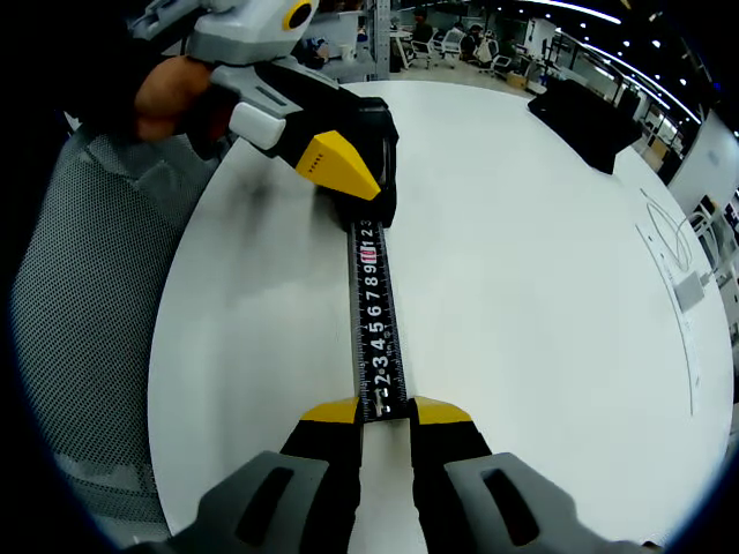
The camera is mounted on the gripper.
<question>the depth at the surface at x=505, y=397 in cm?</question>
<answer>12 cm</answer>
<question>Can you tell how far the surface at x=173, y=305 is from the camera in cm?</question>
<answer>16 cm</answer>
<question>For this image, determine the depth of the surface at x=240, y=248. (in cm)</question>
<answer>18 cm</answer>
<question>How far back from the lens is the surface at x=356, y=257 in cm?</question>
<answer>16 cm</answer>
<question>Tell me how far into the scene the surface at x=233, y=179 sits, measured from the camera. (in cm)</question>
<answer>23 cm</answer>
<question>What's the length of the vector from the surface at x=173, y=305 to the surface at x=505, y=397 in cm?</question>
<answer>26 cm</answer>
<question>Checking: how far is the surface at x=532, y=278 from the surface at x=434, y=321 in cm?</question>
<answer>9 cm</answer>
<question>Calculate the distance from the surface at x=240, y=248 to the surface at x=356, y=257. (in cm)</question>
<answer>10 cm</answer>
